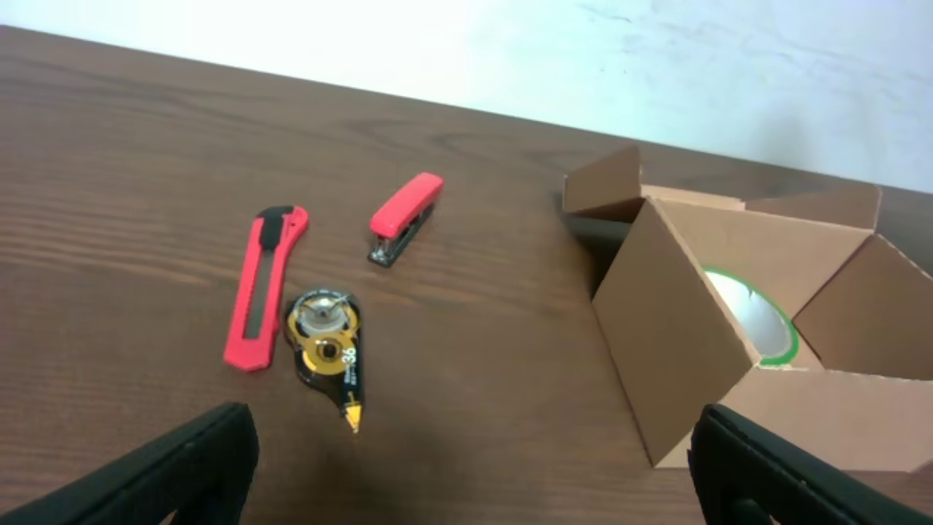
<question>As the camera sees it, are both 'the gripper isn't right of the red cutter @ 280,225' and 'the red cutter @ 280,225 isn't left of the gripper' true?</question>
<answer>No.</answer>
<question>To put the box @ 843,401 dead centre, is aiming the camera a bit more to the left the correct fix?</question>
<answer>No.</answer>
